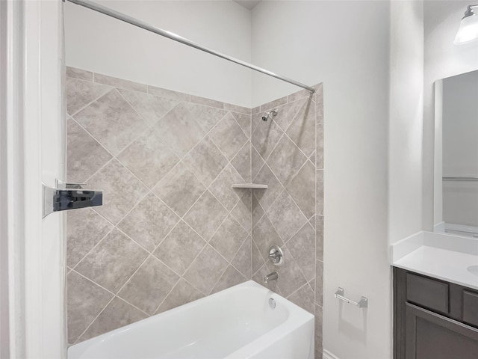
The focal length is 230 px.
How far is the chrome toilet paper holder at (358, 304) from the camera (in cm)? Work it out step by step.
Opposite edges: (334, 292), (367, 304)
Physical span ≈ 20.4 cm
Span in the image = √((367 − 334)² + (304 − 292)²) = 35 px
Depth = focal length × physical span / span in the image = 230 × 20.4 / 35 = 134.1 cm
